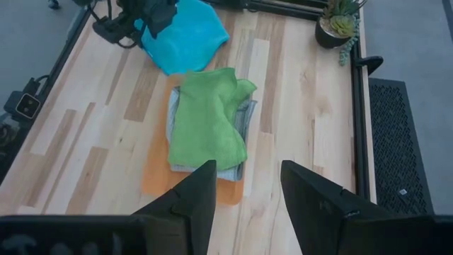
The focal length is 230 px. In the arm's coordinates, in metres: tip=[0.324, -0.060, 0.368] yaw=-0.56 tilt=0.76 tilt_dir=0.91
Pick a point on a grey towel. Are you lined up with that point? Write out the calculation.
Grey towel: pixel (231, 173)
Spot straight below the gripper: (214, 209)
Offset right in the picture ≈ 0.026 m
Offset up in the picture ≈ 0.059 m
Picture right, in the arm's axes = (cos(yaw), sin(yaw)) = (cos(-0.56), sin(-0.56)) = (0.847, -0.531)
Picture up, in the arm's axes = (-sin(yaw), cos(yaw)) = (0.531, 0.847)
Move = offset right * picture right + offset up * picture up = 0.026 * (0.847, -0.531) + 0.059 * (0.531, 0.847) = (0.053, 0.036) m
Goal = tip + move = (0.324, -0.060) + (0.053, 0.036) = (0.377, -0.024) m
Length of the move = sqrt(0.053^2 + 0.036^2) = 0.064 m
Lined up (within 0.02 m)? 0.064 >= 0.02, so no
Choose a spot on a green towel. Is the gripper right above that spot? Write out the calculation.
Green towel: pixel (207, 139)
Spot straight below the gripper: (214, 209)
Offset right in the picture ≈ -0.022 m
Offset up in the picture ≈ 0.121 m
Picture right, in the arm's axes = (cos(yaw), sin(yaw)) = (cos(-0.56), sin(-0.56)) = (0.847, -0.531)
Picture up, in the arm's axes = (-sin(yaw), cos(yaw)) = (0.531, 0.847)
Move = offset right * picture right + offset up * picture up = -0.022 * (0.847, -0.531) + 0.121 * (0.531, 0.847) = (0.046, 0.114) m
Goal = tip + move = (0.324, -0.060) + (0.046, 0.114) = (0.370, 0.054) m
Length of the move = sqrt(0.046^2 + 0.114^2) = 0.123 m
Lined up (within 0.02 m)? 0.123 >= 0.02, so no
